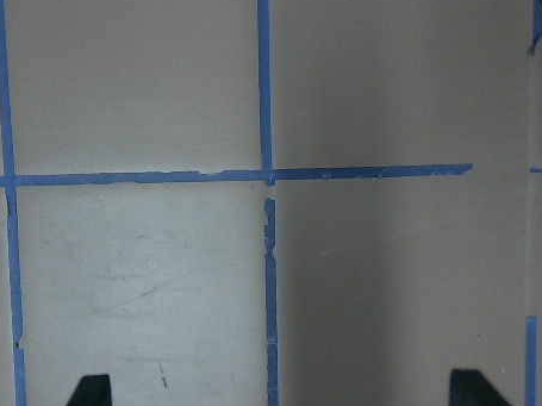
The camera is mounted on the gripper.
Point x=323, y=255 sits 513 millimetres from the camera.
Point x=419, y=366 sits 530 millimetres from the camera.
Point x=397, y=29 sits 489 millimetres from the camera.
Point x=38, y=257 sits 504 millimetres from the camera.
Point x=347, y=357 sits 526 millimetres from the camera.
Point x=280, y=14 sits 484 millimetres from the camera.
